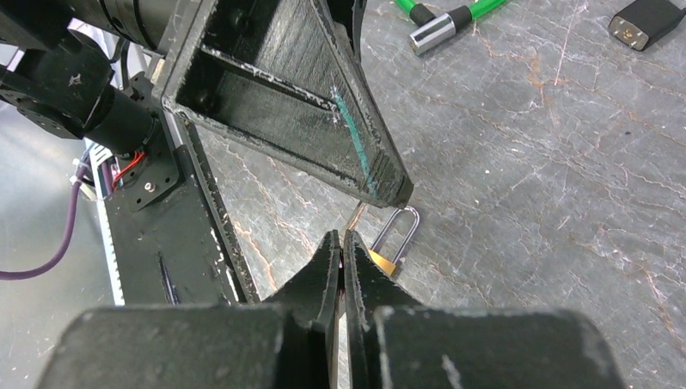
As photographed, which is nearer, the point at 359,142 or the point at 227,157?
the point at 359,142

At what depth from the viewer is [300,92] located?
0.13 m

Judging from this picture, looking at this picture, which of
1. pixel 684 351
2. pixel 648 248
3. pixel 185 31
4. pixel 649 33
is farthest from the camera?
pixel 649 33

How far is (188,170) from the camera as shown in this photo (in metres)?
0.40

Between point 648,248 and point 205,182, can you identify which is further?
point 205,182

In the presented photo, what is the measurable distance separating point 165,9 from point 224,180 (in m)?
0.24

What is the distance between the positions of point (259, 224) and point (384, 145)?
0.815ft

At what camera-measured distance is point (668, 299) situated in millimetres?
226

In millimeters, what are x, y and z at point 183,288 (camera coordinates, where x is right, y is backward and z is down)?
(-150, -350, 89)

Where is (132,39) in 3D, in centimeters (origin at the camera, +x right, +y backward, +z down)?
(-10.0, -17.7, -7.4)

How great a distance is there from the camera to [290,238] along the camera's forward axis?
333 mm

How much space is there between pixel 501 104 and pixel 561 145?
58 mm

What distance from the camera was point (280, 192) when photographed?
354 millimetres

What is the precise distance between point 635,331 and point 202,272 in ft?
1.11

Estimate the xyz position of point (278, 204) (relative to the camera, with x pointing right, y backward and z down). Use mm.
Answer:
(-60, -350, 9)

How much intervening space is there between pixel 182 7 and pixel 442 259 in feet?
0.76

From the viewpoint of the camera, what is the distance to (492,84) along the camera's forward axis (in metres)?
0.32

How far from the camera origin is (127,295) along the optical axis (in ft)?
1.21

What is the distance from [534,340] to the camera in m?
0.03

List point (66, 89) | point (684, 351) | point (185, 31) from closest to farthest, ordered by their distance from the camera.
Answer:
point (185, 31), point (684, 351), point (66, 89)

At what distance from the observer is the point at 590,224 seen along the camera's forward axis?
255mm

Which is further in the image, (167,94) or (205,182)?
(205,182)

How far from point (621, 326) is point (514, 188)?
0.366 feet
